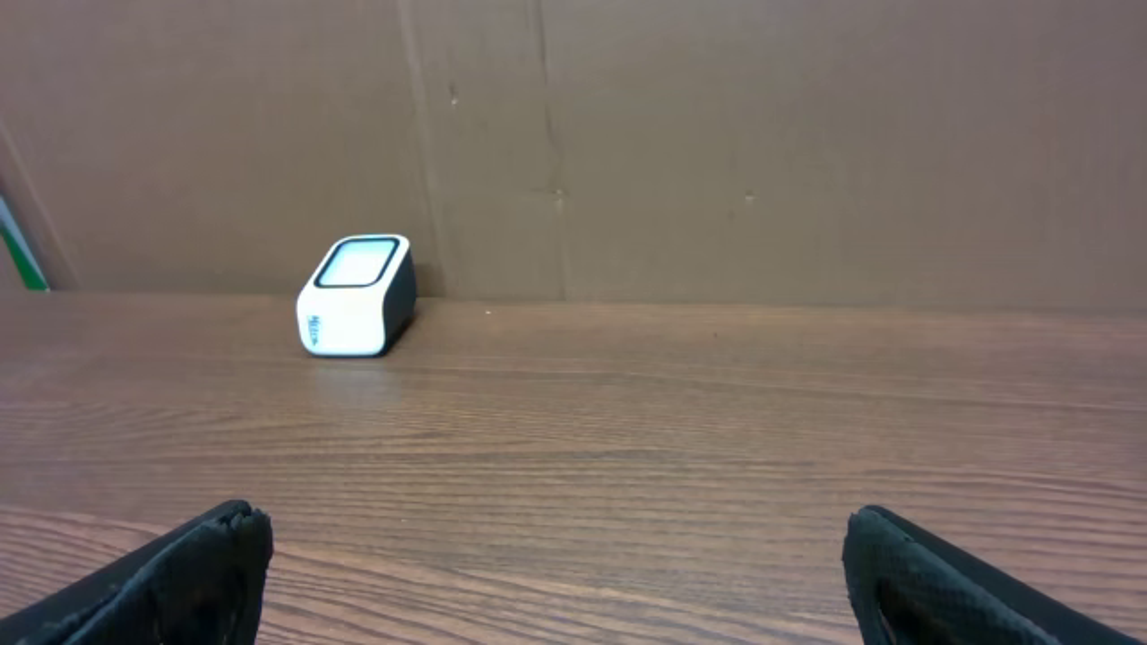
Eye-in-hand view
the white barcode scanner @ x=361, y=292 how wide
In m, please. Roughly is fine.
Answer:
Somewhere near 0.11 metres.
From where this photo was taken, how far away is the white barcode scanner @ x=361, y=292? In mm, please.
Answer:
Maybe 552 millimetres.
